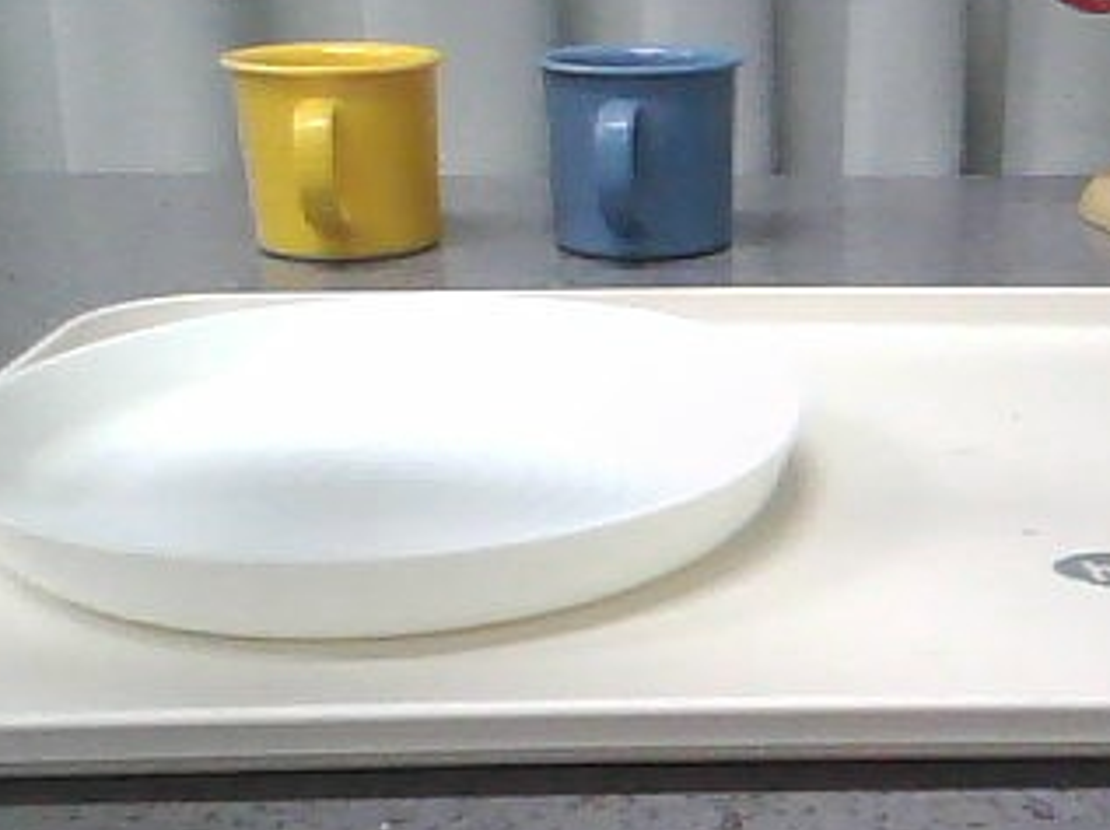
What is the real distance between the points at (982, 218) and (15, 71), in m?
0.469
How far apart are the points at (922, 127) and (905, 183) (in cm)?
2.5
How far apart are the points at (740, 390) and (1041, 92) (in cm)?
41.9
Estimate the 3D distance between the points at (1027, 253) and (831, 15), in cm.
14.3
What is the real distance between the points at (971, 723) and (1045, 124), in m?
0.576
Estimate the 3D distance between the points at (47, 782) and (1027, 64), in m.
0.626
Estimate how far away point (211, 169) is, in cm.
77.6
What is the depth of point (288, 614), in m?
0.303
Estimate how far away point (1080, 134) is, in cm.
77.4
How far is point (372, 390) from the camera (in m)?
0.456
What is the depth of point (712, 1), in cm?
74.6
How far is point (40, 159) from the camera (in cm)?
83.7
